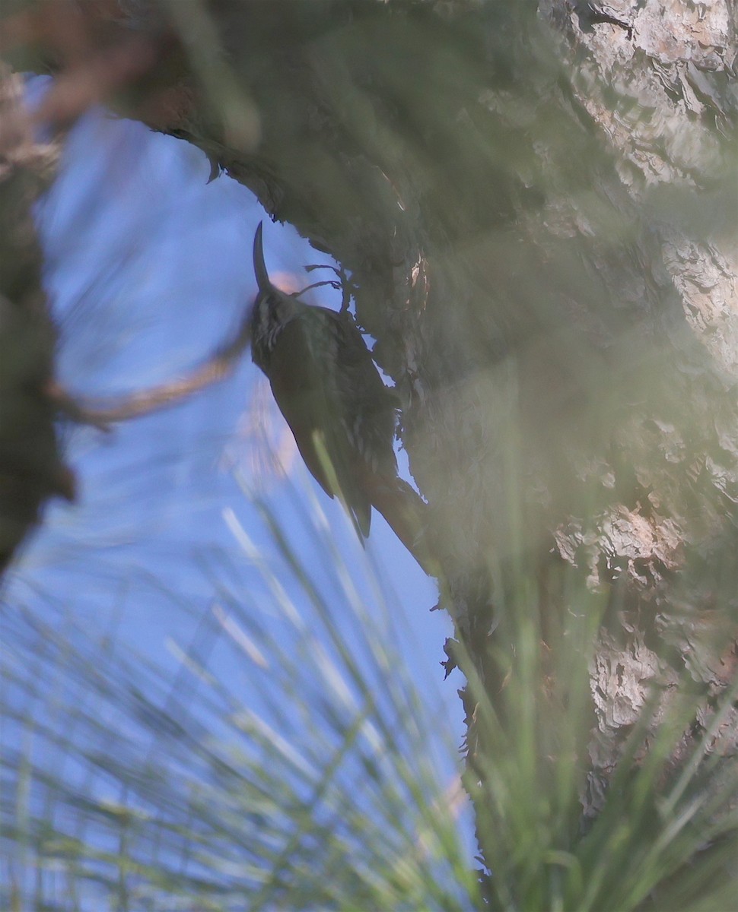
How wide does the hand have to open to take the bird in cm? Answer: I'd say 5.3 cm.
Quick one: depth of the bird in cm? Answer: The camera is 64.8 cm from the bird.
